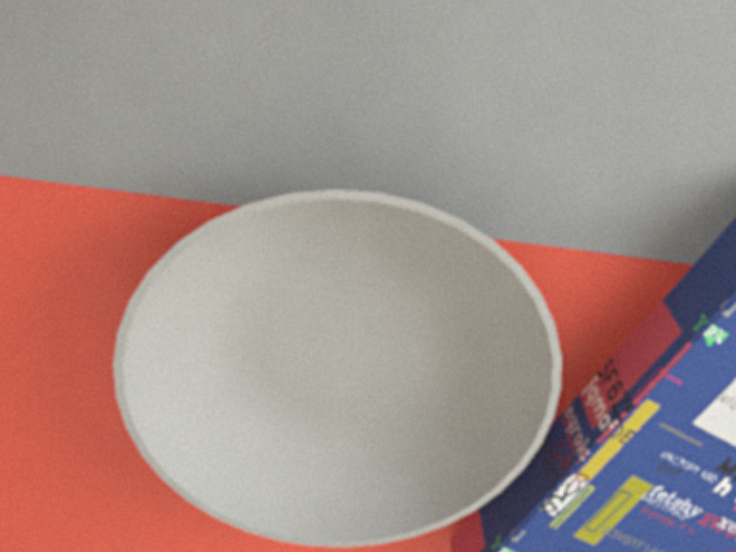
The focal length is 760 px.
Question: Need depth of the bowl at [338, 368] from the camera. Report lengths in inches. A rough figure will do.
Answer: 12 inches

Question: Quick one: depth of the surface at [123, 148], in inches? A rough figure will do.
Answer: 10 inches

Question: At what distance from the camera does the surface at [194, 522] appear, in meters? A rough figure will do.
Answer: 0.34 meters

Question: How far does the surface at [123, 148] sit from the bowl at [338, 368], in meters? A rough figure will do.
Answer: 0.11 meters

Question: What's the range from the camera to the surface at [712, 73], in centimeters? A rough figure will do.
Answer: 24 centimeters

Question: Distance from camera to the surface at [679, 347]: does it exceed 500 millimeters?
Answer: no

